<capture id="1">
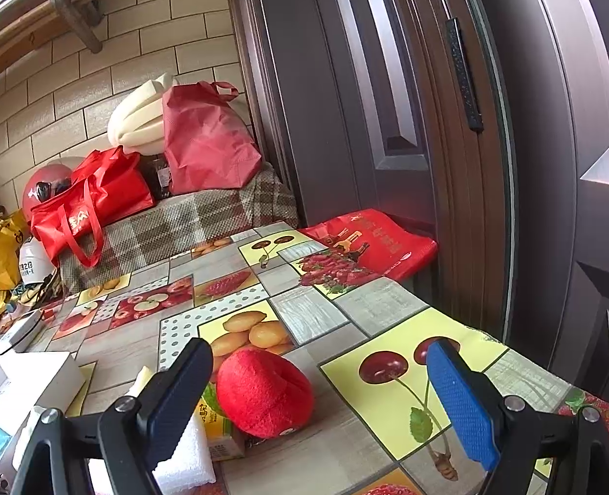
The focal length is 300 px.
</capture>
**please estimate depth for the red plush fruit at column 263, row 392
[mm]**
Somewhere near 158 mm.

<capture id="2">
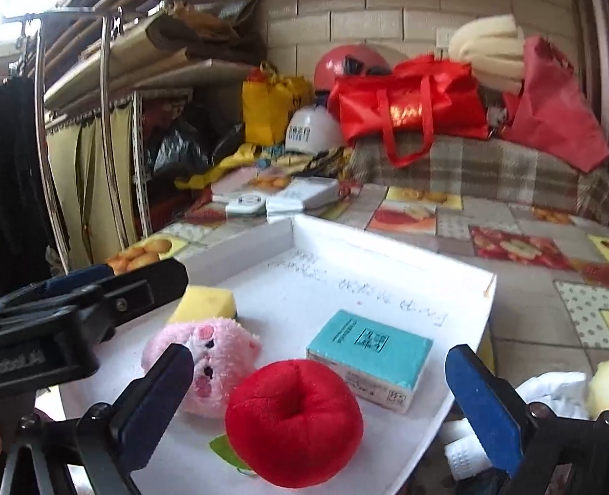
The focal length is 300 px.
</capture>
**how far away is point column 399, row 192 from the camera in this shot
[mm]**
Depth: 598 mm.

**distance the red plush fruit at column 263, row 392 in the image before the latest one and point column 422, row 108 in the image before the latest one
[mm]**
approx 376 mm

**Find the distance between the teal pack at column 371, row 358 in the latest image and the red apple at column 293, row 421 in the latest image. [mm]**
That's roughly 72 mm.

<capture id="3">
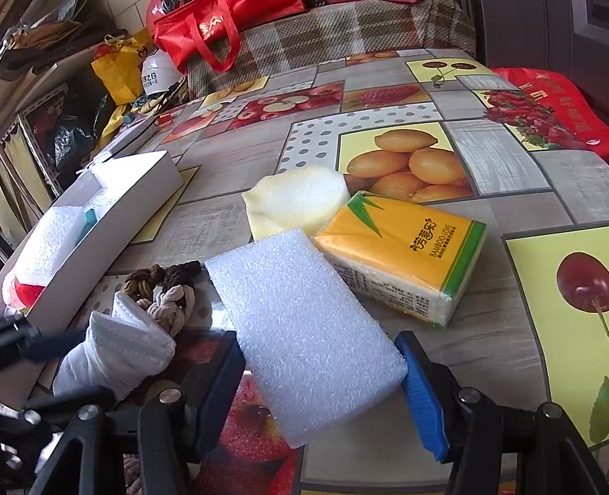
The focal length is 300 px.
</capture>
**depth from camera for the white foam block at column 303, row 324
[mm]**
Maybe 108 mm.

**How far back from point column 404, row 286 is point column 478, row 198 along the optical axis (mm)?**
Point column 478, row 198 is farther by 49 mm.

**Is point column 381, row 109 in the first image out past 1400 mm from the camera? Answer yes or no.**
no

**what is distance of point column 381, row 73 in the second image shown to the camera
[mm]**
Roughly 752 mm from the viewpoint.

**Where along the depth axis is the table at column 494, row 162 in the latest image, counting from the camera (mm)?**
Roughly 182 mm.

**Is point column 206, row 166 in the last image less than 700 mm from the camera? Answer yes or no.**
yes

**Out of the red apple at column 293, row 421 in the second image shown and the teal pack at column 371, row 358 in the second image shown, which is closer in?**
The red apple is closest.

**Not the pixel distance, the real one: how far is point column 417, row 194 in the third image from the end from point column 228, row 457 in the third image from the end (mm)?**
Somewhere around 616 mm.

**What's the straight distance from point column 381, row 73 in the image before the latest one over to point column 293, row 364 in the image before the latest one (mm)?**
Close to 861 mm.

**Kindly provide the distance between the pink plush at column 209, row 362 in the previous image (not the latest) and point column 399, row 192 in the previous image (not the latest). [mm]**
The distance is about 541 mm.

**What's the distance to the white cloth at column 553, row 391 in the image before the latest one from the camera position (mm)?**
Somewhere near 95 mm.

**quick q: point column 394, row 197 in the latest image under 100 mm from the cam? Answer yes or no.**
no

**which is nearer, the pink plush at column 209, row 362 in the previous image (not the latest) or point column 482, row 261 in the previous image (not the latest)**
The pink plush at column 209, row 362 in the previous image (not the latest) is closer.

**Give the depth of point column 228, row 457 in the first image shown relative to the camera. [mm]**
It's about 162 mm away.

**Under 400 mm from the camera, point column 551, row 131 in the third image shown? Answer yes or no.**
yes

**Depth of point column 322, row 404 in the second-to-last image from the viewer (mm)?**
123 mm.

